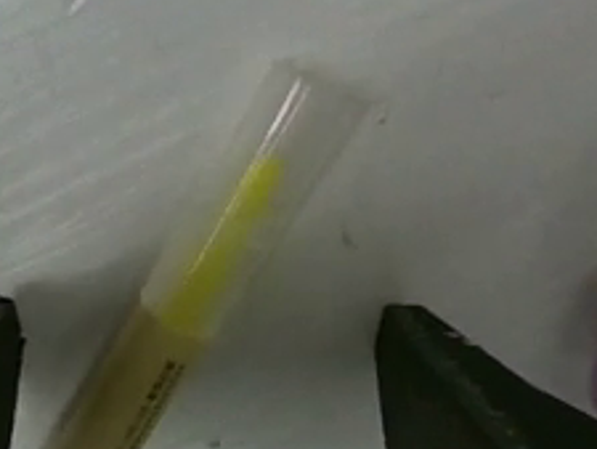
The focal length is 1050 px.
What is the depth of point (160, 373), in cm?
14.9
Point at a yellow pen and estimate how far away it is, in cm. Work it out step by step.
Pixel: (295, 131)
Opposite edges: (91, 372), (158, 415)
Size in the image = sqrt((158 - 91)**2 + (415 - 372)**2) = 80 px
Real size ~ 1.2 cm
Depth = focal length * real size / size in the image = 1050 * 1.2 / 80 = 15.8 cm
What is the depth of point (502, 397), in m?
0.104
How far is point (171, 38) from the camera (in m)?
0.144
